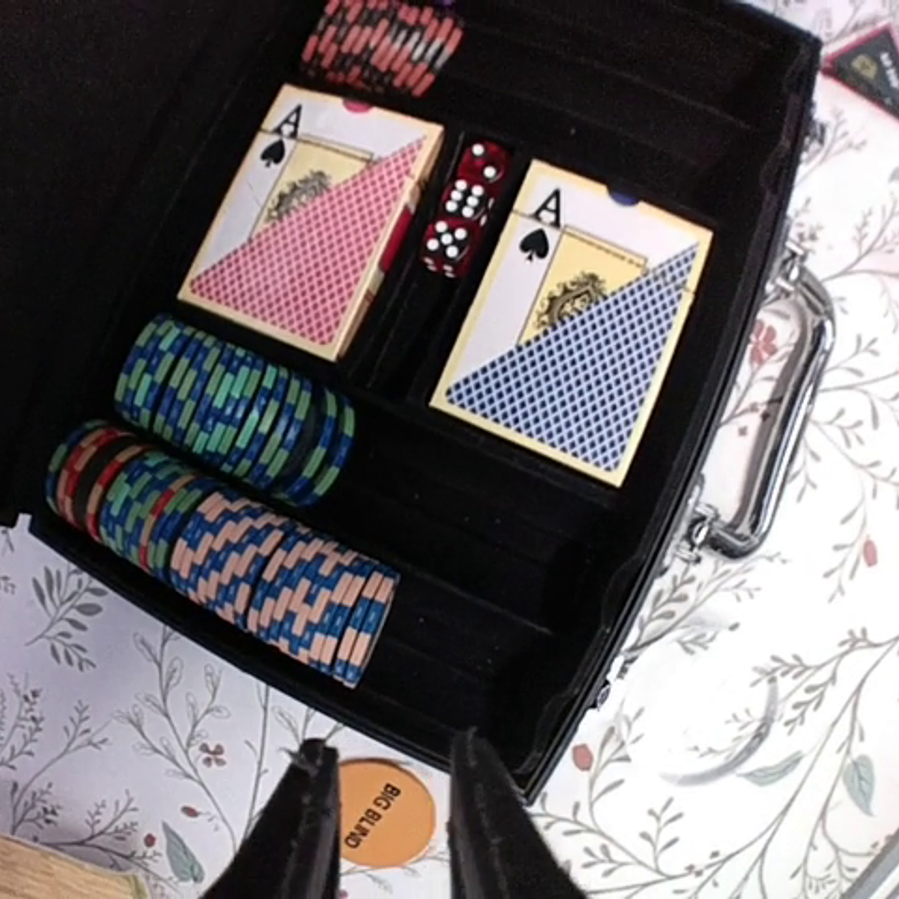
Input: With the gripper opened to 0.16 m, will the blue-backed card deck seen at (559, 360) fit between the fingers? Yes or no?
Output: Yes.
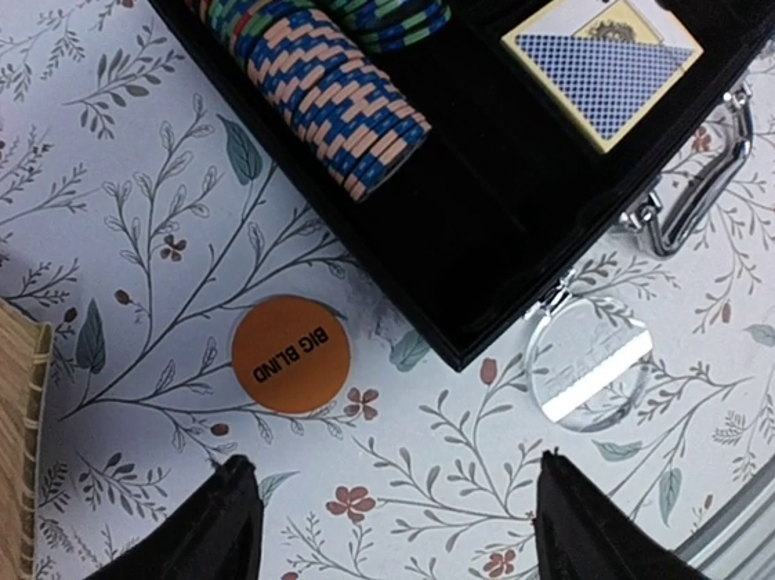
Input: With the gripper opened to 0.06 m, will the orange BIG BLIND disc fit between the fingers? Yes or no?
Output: Yes.
